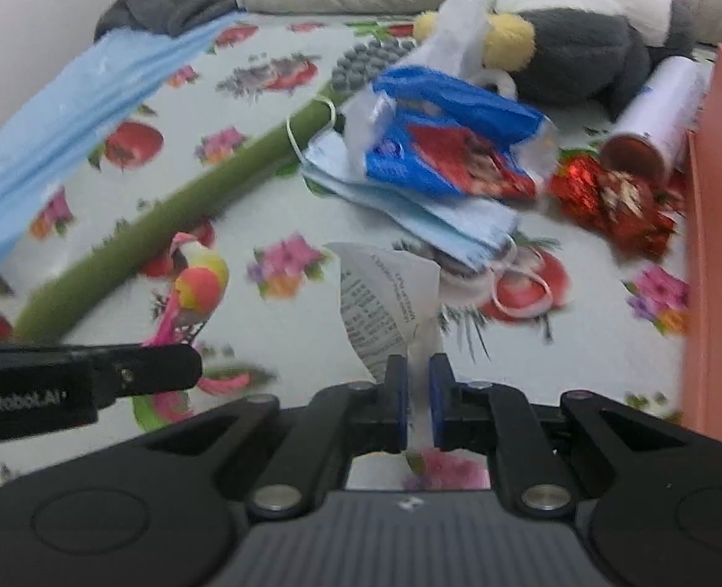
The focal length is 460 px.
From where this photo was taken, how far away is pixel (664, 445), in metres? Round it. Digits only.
0.07
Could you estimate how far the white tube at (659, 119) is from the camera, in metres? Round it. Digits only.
0.28
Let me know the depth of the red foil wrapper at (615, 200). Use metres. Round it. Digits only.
0.27
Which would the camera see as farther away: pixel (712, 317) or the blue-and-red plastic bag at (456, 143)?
blue-and-red plastic bag at (456, 143)
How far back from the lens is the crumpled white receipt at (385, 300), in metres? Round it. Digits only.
0.14
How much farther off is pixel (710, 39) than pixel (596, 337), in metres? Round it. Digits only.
0.19
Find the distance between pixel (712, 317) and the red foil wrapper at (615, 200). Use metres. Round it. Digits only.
0.11
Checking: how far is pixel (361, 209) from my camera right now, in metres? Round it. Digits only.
0.33
